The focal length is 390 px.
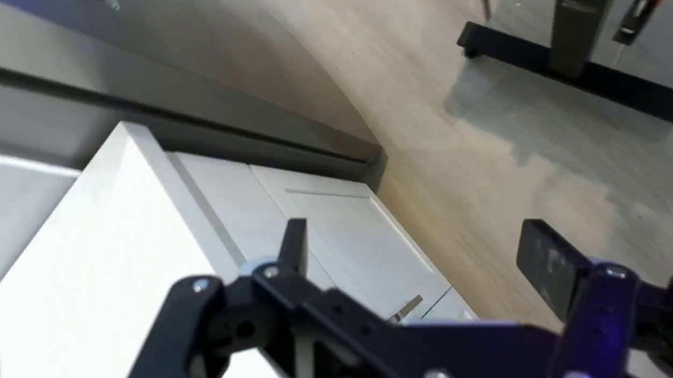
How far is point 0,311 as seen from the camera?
58.9cm

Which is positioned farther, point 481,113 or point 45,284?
point 481,113

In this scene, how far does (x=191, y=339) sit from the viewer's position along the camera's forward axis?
8.8cm

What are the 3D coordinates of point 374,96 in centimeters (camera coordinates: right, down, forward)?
(13.3, -32.0, 136.6)

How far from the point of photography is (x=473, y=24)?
1.112 metres

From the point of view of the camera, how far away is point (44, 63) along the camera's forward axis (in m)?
0.401

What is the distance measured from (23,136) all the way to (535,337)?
0.541m

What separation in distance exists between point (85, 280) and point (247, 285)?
19.79 inches

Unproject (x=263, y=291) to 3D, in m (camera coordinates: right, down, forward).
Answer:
(-0.020, 0.028, 0.108)

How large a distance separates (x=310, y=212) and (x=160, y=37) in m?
0.382

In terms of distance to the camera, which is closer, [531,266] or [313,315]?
[313,315]

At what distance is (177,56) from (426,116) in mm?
906

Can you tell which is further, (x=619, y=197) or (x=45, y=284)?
(x=619, y=197)

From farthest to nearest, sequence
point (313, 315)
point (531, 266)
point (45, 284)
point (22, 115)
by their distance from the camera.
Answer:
point (45, 284) → point (22, 115) → point (531, 266) → point (313, 315)

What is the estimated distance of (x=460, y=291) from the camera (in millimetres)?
1213

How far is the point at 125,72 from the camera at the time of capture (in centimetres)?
46.5

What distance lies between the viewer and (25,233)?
55.0cm

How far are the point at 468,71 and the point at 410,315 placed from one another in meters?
0.830

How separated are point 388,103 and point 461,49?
0.280 m

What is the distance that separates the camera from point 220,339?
11.2 cm

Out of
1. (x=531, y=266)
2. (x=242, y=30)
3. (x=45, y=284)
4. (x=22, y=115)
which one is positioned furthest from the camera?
(x=242, y=30)

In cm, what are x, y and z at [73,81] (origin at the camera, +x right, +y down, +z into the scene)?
(-28.8, -11.8, 43.3)

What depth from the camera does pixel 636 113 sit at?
1038 mm
